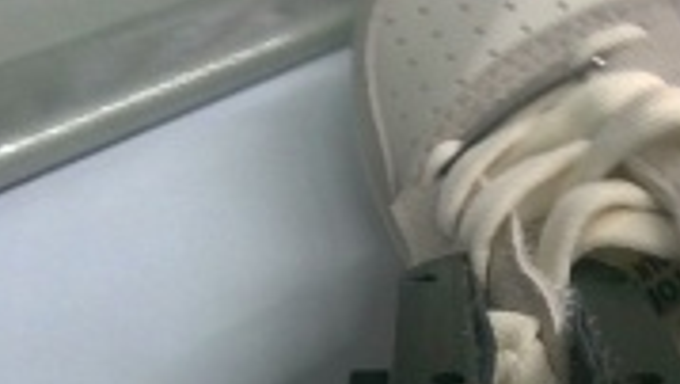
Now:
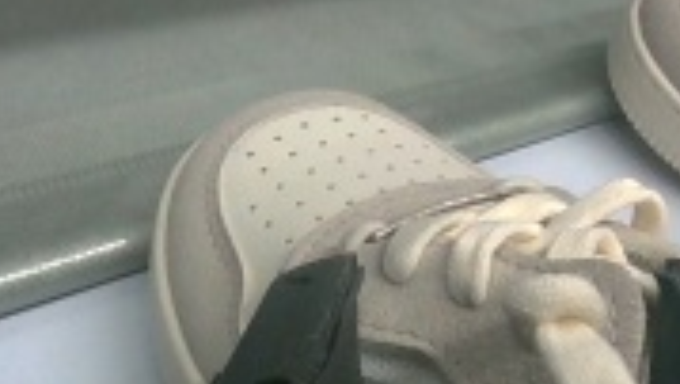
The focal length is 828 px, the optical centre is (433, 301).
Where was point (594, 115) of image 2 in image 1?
out of view
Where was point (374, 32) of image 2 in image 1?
out of view
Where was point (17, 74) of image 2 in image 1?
out of view
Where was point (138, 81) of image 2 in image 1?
out of view
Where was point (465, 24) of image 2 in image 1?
out of view
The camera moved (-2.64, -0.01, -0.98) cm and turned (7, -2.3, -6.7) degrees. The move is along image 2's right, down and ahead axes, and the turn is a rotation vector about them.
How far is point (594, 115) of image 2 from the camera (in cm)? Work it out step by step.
Match in image 1: out of view, so can't triangulate
Depth: about 25.0 cm
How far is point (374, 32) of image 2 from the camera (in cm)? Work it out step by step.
Match in image 1: out of view, so can't triangulate
Depth: about 24.5 cm
